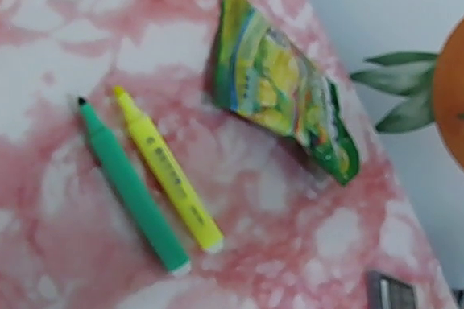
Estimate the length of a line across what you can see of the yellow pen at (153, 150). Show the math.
Real span ~ 12.2 cm
Edges: (114, 86), (215, 251)
Span in pixels = sqrt((215 - 114)**2 + (251 - 86)**2) = 193 px
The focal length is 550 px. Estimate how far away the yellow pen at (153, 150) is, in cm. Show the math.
Depth = focal length * real span / span in pixels = 550 * 12.2 / 193 = 34.8 cm
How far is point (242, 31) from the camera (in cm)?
43.5
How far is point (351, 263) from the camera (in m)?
0.498
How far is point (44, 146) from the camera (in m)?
0.273
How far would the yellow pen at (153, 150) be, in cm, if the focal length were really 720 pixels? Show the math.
Depth = focal length * real span / span in pixels = 720 * 12.2 / 193 = 45.5 cm
